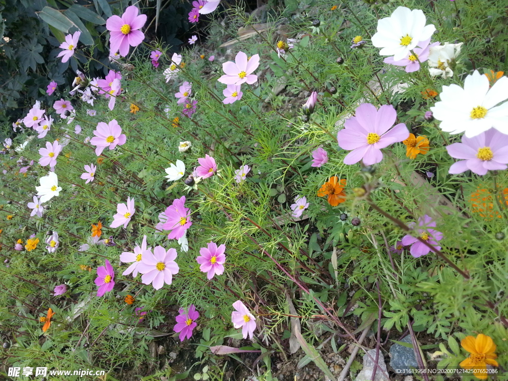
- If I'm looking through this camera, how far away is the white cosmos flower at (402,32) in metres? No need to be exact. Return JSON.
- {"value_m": 0.55}
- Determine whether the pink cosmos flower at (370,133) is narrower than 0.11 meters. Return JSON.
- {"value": true}
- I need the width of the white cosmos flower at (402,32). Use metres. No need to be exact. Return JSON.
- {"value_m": 0.07}
